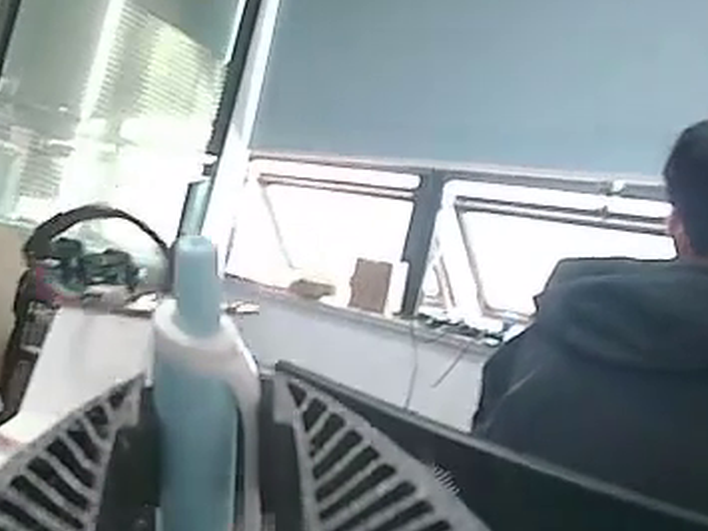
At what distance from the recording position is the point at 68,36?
9.925 ft

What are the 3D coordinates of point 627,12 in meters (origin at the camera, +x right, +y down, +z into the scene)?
(0.704, -0.656, 2.420)

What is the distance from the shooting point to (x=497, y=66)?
2.645m

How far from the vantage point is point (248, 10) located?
3.462m

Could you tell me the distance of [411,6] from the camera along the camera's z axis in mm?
2895

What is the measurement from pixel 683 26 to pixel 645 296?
164.1cm

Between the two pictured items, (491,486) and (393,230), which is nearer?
(491,486)

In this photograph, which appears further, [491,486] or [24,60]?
[24,60]

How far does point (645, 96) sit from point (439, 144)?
0.608m

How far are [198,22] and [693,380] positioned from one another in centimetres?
284.3

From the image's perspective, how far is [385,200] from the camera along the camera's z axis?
2.876 meters

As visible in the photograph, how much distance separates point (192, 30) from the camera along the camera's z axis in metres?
3.340

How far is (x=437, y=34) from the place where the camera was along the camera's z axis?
2.807 m

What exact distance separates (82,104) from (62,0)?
1.170 feet

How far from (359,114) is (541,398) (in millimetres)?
2141

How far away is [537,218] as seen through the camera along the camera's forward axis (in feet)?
8.274

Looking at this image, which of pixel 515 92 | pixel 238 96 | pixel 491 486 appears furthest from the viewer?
pixel 238 96

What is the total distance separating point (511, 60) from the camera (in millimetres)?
2618

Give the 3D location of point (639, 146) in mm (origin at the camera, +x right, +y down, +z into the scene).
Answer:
(706, -297, 2334)

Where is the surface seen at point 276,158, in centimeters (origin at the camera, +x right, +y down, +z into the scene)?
(-27.8, -38.3, 321.3)

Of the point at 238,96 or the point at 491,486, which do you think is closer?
the point at 491,486

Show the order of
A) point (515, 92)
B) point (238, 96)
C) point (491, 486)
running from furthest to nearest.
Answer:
point (238, 96)
point (515, 92)
point (491, 486)

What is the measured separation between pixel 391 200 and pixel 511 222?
438mm
